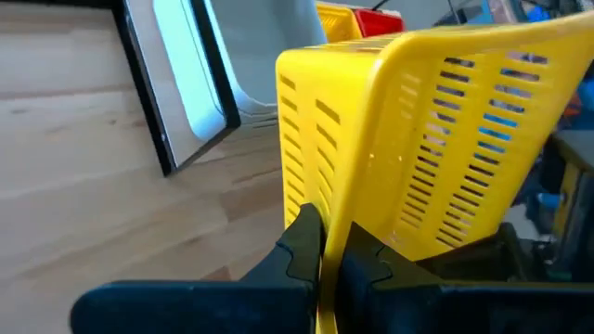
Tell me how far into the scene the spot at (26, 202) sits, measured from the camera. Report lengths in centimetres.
Around 26.3 cm.
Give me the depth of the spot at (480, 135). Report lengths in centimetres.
Around 16.2 cm.
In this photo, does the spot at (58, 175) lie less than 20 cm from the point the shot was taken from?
No.
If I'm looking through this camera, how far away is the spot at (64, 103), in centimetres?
Around 29.5 cm.
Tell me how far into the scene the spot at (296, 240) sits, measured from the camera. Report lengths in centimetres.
Around 7.7 cm.
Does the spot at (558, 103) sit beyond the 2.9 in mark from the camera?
Yes.
